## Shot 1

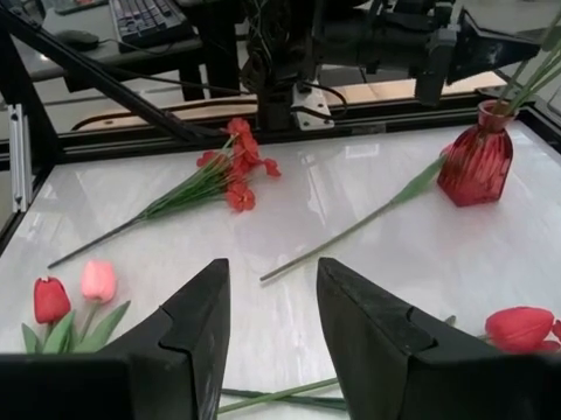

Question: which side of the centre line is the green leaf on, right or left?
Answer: left

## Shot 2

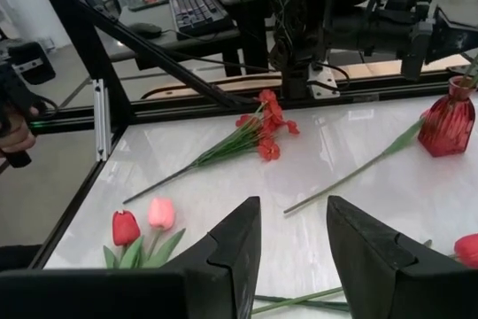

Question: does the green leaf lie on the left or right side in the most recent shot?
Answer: left

